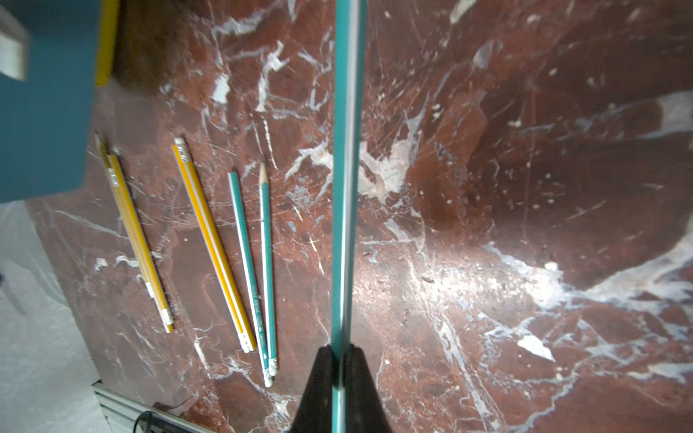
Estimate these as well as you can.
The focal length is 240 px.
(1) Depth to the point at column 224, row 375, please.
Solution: approx. 27.4cm
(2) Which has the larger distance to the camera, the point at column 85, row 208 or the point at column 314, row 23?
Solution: the point at column 85, row 208
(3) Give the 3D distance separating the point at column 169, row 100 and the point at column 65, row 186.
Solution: approx. 9.8cm
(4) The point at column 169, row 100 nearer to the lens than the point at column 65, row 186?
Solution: nope
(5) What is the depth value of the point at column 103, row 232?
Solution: approx. 32.4cm
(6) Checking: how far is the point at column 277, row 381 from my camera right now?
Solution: approx. 23.5cm
